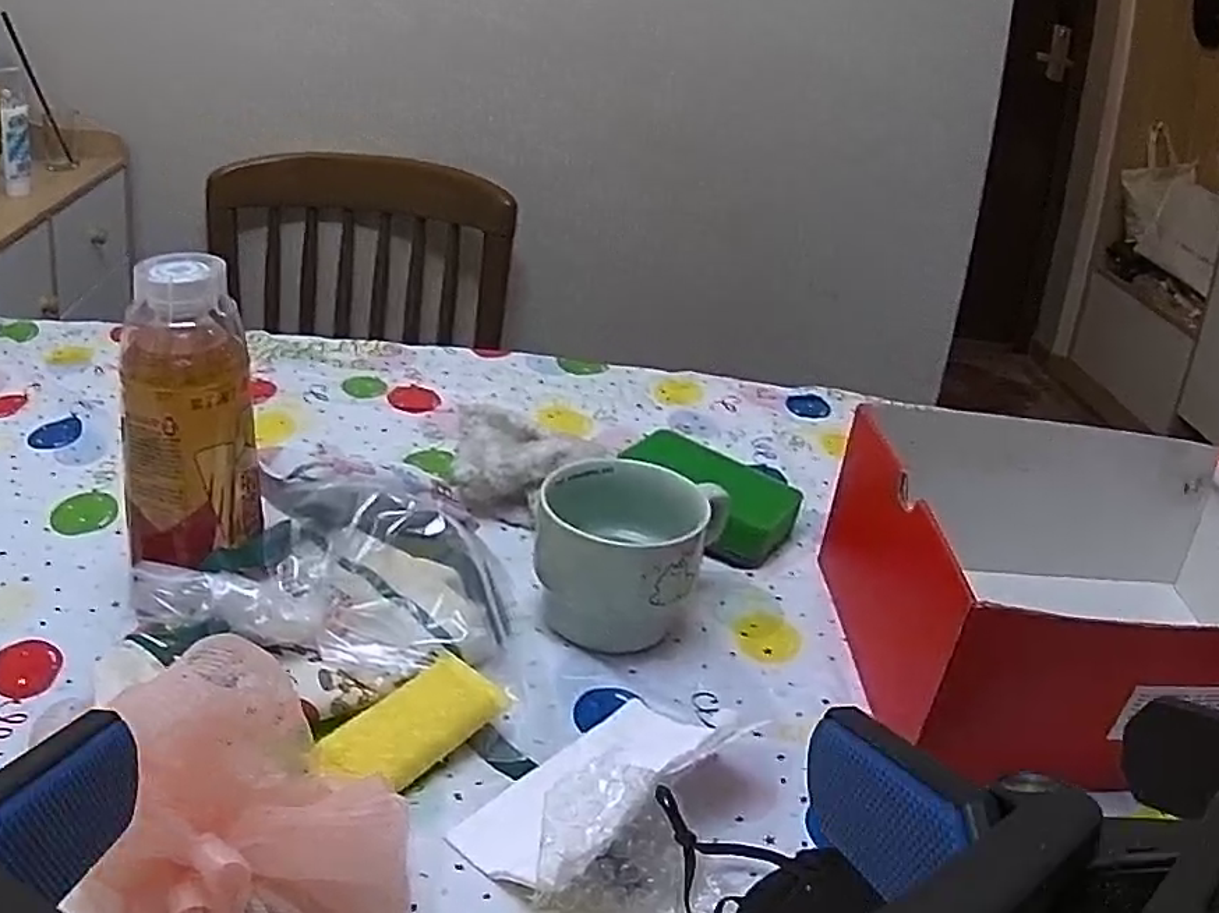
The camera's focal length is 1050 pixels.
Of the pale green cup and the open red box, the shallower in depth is the open red box.
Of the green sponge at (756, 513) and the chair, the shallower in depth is the green sponge.
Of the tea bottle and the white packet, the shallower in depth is the white packet.
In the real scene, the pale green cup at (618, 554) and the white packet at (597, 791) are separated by 12.3 cm, point to point.
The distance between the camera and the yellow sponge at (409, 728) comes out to 43.2 cm.
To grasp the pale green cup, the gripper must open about 8.3 cm.
